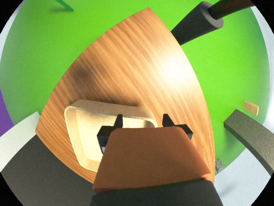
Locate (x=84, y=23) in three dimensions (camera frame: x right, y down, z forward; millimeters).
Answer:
(-607, -914, 711)

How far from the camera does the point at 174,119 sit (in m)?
0.227

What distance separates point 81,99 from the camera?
20.4 centimetres

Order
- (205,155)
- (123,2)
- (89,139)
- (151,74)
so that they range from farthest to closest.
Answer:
(123,2), (205,155), (89,139), (151,74)

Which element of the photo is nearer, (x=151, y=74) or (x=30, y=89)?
(x=151, y=74)

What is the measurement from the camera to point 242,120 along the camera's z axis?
2.751ft

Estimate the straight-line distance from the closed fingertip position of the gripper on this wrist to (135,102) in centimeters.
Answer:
7.7

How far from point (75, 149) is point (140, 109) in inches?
8.70

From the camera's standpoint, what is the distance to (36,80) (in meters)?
0.893

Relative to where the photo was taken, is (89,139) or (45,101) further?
(45,101)

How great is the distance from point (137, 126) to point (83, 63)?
19.7 centimetres

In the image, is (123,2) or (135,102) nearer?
(135,102)

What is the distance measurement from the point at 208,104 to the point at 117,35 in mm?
1366

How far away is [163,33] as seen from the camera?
0.160 m

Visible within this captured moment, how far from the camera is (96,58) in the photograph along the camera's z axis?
17.8 cm

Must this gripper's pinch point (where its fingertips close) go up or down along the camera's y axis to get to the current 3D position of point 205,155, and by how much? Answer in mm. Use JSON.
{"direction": "down", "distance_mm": 203}

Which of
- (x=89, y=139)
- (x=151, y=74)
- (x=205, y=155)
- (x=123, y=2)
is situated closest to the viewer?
(x=151, y=74)

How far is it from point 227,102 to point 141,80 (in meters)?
1.675

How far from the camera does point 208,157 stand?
11.92 inches

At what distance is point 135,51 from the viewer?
0.175 metres

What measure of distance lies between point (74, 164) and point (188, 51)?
1.327m

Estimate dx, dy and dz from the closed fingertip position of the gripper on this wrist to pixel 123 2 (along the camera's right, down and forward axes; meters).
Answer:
(-0.162, -1.162, 0.497)

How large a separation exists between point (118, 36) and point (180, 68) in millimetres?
149

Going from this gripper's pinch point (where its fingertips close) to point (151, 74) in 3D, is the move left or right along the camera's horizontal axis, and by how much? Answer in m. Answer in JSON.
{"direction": "right", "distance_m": 0.022}

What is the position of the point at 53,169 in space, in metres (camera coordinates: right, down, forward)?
(-0.498, 0.393, 0.312)

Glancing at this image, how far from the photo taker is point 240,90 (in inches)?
38.04

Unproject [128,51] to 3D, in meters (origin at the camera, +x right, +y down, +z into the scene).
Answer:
(-0.018, -0.106, 0.175)
